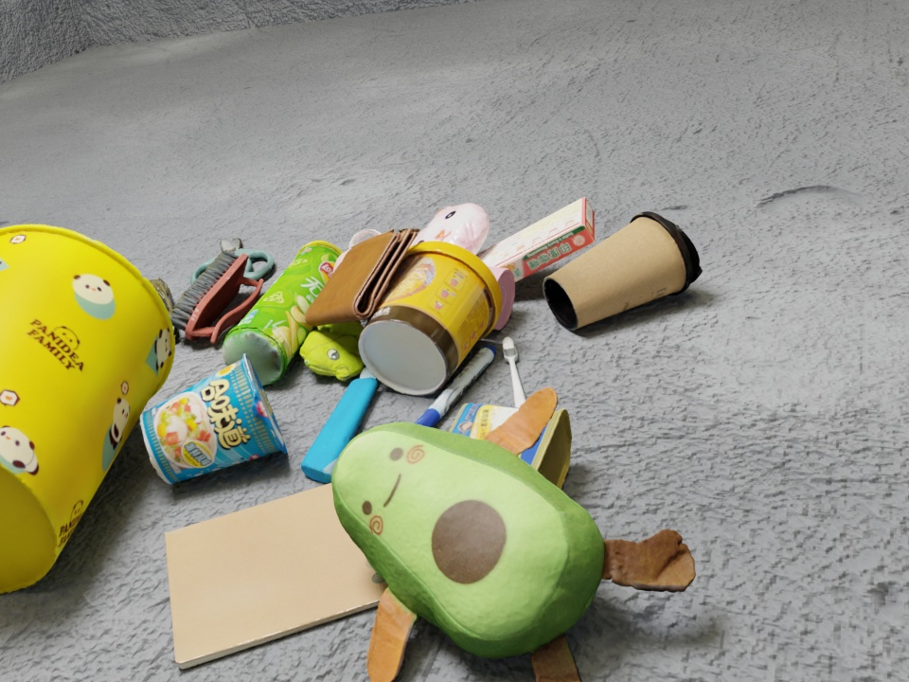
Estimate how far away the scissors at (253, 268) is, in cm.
120.0
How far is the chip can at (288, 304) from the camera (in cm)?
96.9
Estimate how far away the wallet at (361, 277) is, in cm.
87.6
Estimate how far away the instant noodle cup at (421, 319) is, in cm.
84.7
